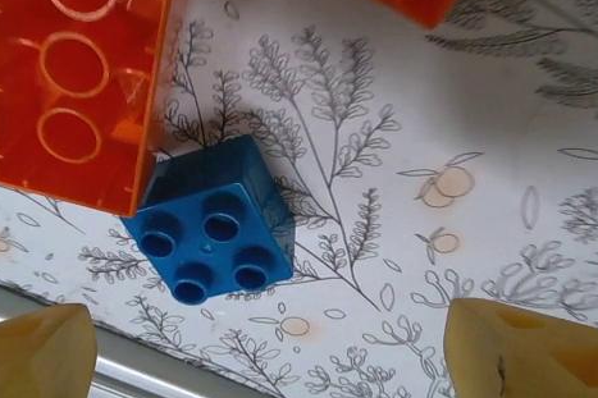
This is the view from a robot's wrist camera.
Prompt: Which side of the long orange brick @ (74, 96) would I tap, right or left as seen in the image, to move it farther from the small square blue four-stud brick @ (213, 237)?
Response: right

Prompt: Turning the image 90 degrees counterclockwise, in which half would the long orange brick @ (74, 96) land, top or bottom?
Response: bottom

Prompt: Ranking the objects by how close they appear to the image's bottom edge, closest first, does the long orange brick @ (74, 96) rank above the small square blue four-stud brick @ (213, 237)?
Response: no

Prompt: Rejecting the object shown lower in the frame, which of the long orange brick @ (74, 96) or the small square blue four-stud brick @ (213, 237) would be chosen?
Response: the long orange brick

